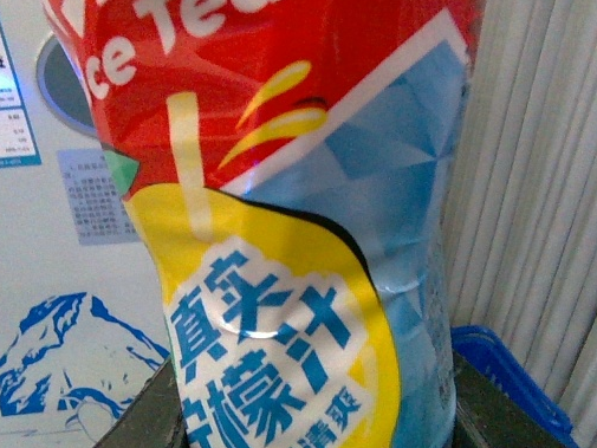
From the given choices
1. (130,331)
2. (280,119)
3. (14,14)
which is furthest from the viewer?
(130,331)

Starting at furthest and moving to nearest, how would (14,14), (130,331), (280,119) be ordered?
(130,331) > (14,14) > (280,119)

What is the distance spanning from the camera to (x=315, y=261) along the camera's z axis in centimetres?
6.2

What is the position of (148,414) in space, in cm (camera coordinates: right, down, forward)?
(-2.3, 2.9, 7.0)

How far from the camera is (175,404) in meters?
0.072

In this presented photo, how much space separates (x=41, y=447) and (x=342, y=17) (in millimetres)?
532

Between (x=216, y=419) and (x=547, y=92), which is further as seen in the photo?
(x=547, y=92)

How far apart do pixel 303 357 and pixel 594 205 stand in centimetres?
59.3

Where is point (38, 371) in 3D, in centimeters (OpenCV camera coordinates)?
(-23.2, 13.2, 40.3)

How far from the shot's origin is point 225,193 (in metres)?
0.060

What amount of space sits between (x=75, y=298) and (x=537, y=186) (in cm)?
57.8

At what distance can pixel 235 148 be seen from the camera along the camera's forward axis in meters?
0.059

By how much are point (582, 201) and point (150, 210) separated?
2.018ft

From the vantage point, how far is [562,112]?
0.578 m

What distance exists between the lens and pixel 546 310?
664 mm

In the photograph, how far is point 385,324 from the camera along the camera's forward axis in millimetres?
65

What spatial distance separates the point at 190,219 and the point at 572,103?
61.4cm

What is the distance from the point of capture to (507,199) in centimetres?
70.3

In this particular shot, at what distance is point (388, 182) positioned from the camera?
0.063m

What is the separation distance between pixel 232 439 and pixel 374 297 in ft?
0.092

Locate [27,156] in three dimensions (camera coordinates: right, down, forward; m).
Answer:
(-0.198, -0.049, 0.330)

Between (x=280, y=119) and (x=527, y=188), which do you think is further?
(x=527, y=188)

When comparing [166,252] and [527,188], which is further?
[527,188]
